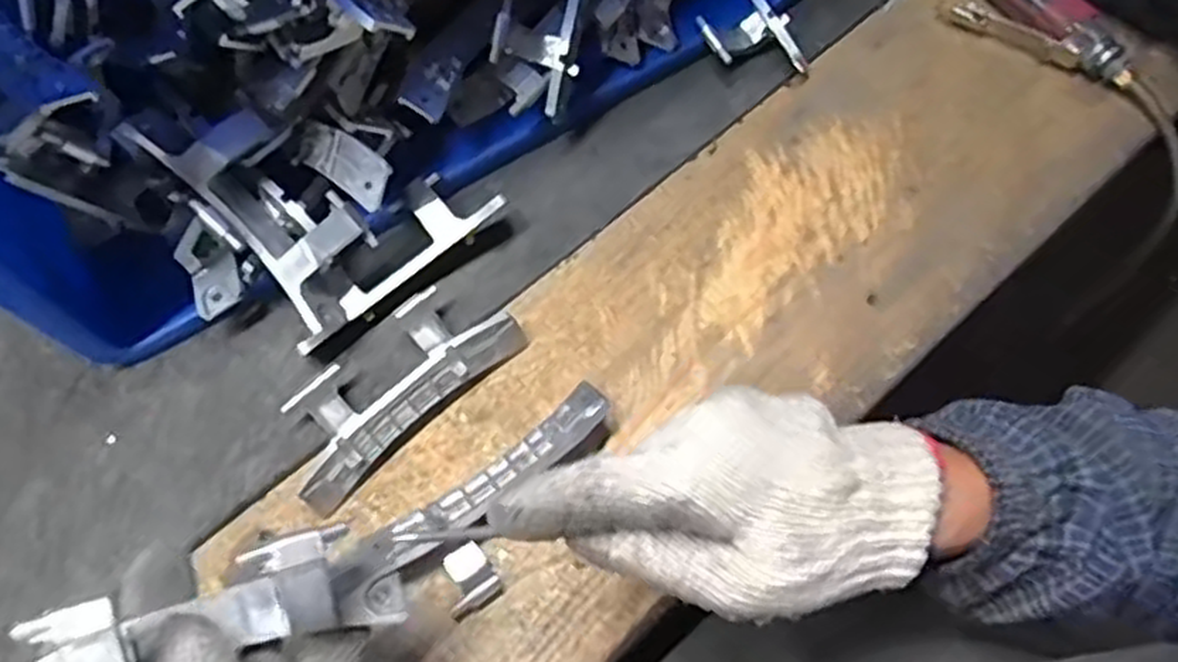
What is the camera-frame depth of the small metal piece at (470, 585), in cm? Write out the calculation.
Edge pixels: (451, 551), (482, 608)
Physical span across the line of sight ≈ 3.5 cm
Span in pixels = √((482 − 451)² + (608 − 551)²) = 65 px
Focal length ≈ 850 px
Depth = focal length × physical span ÷ span in pixels = 850 × 3.5 ÷ 65 = 45.8 cm
